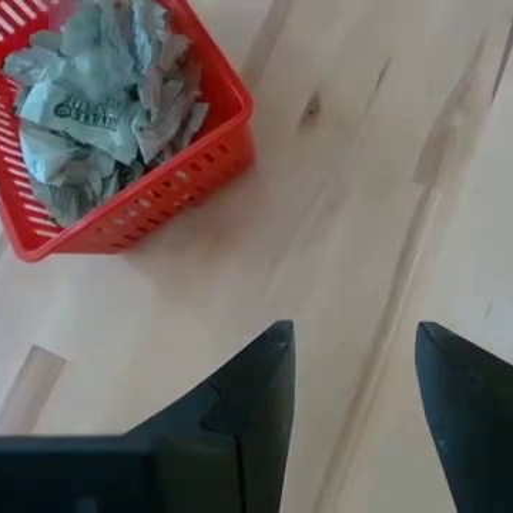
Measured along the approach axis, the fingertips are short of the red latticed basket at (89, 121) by 13.0 cm.
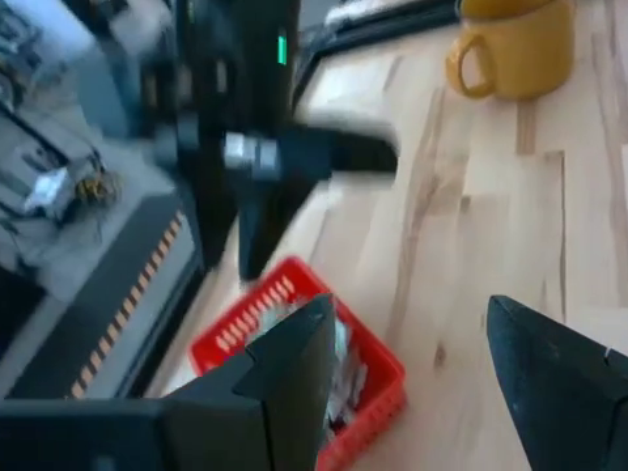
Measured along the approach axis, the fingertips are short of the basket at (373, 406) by 10.0 cm.
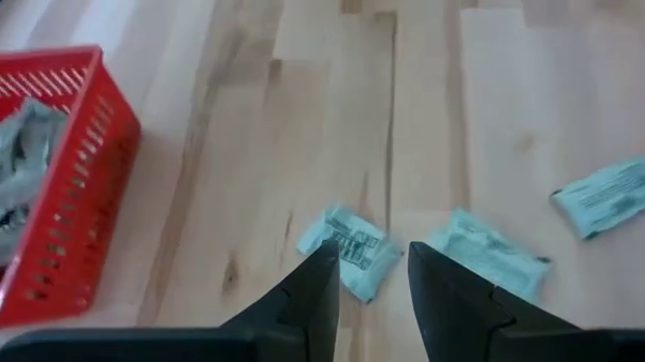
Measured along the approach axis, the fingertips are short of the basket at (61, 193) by 5.8 cm.
